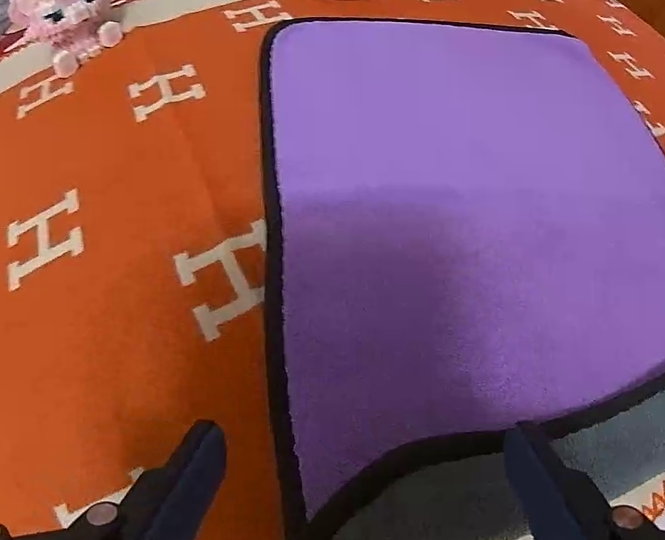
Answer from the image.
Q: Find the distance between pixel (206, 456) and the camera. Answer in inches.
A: 3.7 inches.
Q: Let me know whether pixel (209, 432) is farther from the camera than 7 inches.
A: No.
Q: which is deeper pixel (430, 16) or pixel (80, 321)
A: Pixel (430, 16).
